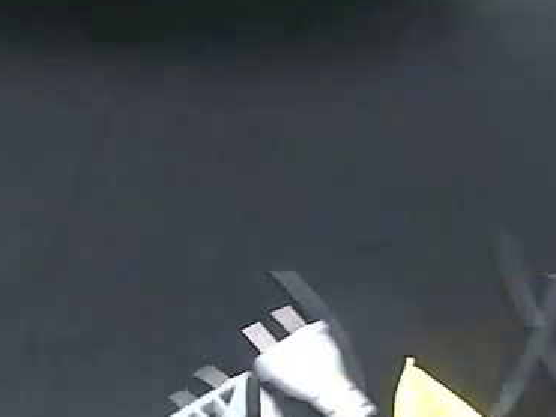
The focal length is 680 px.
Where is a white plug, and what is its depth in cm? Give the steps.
Location: (302, 365)
Endpoints: (281, 389), (340, 355)
Size in pixels = √((340 − 281)² + (389 − 355)²) = 68 px
Real size ≈ 2.3 cm
Depth = focal length × real size / size in pixels = 680 × 2.3 / 68 = 23.0 cm
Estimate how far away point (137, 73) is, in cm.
33.1
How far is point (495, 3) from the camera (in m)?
0.401
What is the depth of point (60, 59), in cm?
33.1
